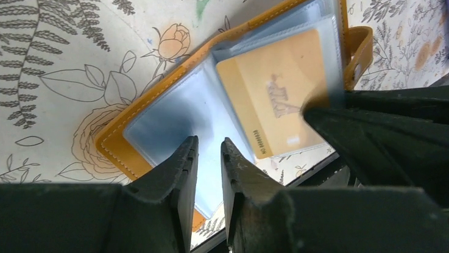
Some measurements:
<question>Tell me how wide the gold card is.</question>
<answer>Something like 2.1 inches.</answer>
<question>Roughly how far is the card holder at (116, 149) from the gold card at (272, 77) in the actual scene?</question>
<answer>3.5 inches</answer>
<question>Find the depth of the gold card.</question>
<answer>5.7 inches from the camera.</answer>
